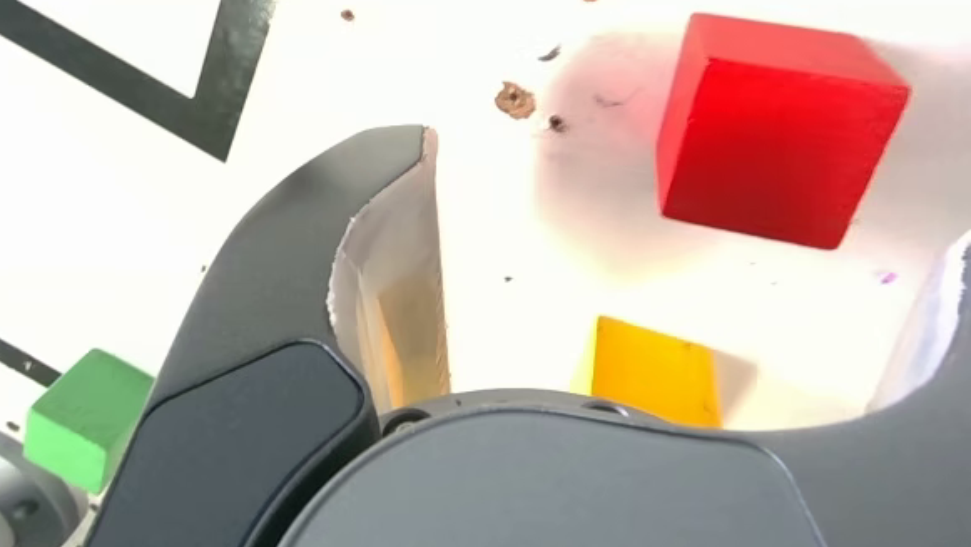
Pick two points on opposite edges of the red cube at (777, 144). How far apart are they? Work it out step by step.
Actual size ≈ 5.3 cm
Edges: (759, 237), (801, 27)
Size in pixels = √((801 - 759)² + (237 - 27)²) = 214 px
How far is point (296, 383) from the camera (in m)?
0.068
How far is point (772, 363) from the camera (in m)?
0.212
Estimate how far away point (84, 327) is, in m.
0.302
